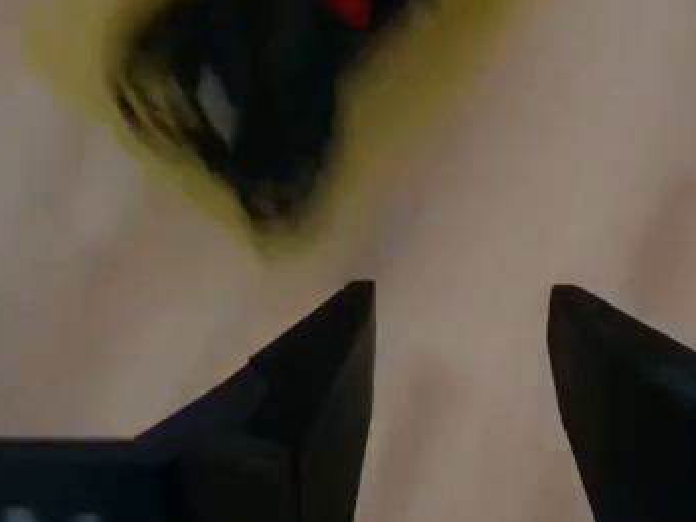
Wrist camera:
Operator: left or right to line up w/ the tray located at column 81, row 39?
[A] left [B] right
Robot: A
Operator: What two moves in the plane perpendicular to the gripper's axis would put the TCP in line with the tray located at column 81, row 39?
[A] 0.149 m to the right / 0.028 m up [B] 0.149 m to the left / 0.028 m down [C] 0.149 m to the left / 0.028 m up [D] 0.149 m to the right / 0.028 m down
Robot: C
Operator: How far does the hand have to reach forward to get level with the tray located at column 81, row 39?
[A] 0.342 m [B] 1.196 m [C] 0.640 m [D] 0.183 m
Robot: D
